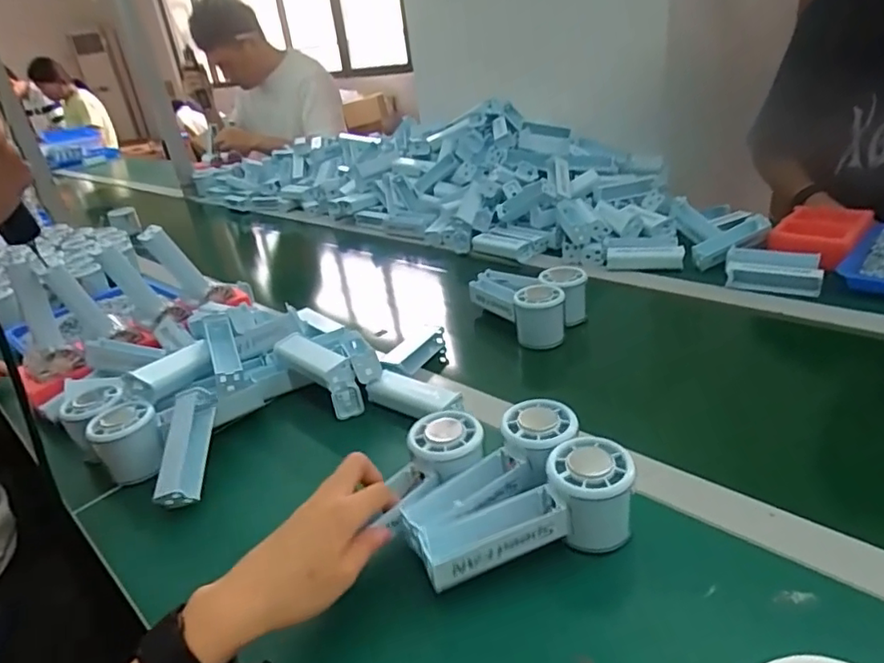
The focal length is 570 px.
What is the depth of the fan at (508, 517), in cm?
39.0
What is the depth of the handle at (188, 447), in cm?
50.6
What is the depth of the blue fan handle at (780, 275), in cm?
71.5
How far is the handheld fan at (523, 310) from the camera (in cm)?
70.0
